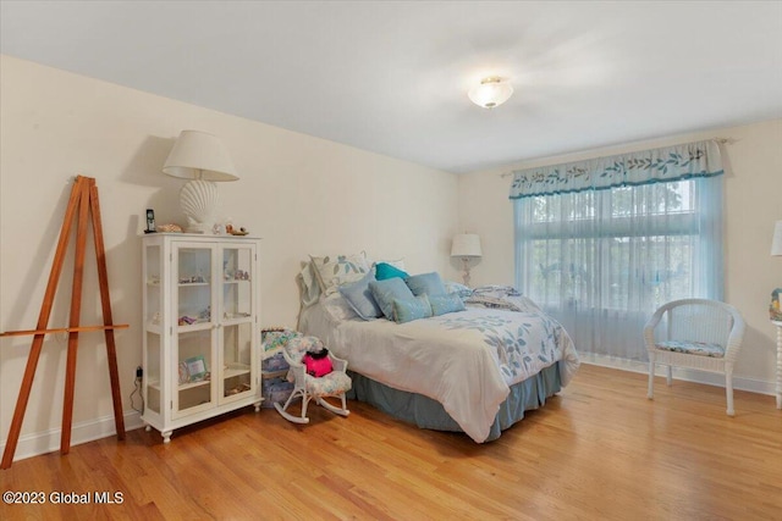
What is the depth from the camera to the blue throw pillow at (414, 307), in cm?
302.9
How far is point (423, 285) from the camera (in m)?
3.516
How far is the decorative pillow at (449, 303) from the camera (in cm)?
330.3
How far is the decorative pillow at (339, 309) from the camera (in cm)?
333.8
